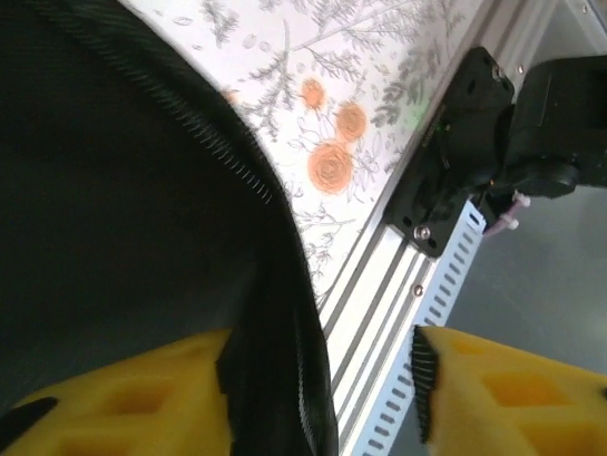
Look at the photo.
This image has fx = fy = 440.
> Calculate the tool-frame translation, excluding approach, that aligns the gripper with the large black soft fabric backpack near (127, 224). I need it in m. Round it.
To line the gripper up with the large black soft fabric backpack near (127, 224) in its own frame, it should move 0.11 m left and 0.05 m down.
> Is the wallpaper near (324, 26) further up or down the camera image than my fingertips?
The wallpaper near (324, 26) is further up in the camera image.
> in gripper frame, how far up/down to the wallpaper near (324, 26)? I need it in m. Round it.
The TCP, moving up or down in the tool frame to center on the wallpaper near (324, 26), needs to go 0.04 m up.
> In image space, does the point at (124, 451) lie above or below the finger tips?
The point at (124, 451) appears below the finger tips in the photo.
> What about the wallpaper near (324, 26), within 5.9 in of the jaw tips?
No.
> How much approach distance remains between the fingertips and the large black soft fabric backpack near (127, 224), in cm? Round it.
The large black soft fabric backpack near (127, 224): 14 cm.
